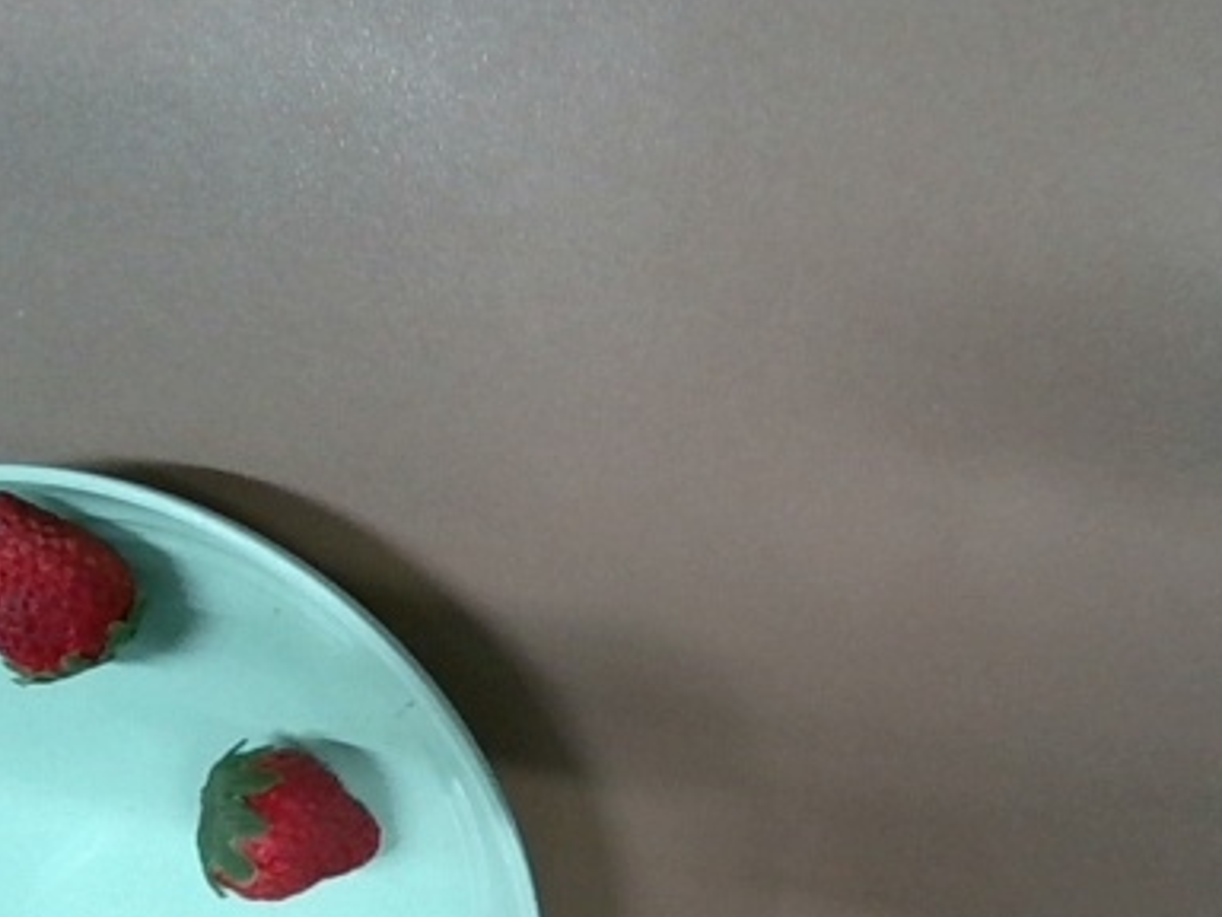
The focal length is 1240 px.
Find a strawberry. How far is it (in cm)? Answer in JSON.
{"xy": [281, 823], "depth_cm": 24.5}
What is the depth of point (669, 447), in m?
0.238
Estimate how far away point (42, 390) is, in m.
0.253
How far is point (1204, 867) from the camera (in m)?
0.249
